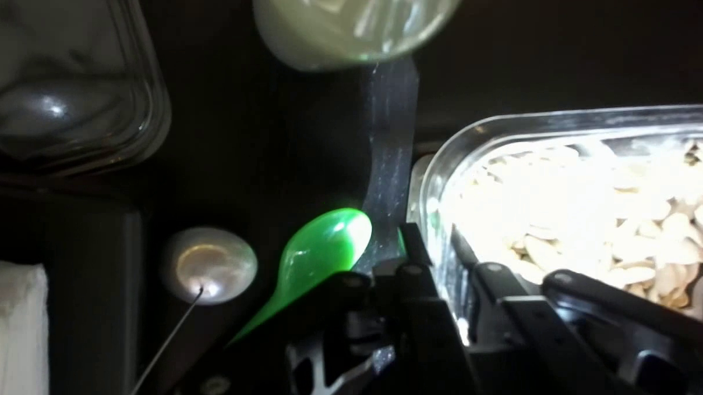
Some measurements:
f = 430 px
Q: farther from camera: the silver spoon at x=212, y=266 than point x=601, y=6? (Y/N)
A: N.
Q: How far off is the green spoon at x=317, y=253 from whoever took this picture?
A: The green spoon at x=317, y=253 is at a depth of 188mm.
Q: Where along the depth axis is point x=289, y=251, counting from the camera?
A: The range from the camera to point x=289, y=251 is 191mm.
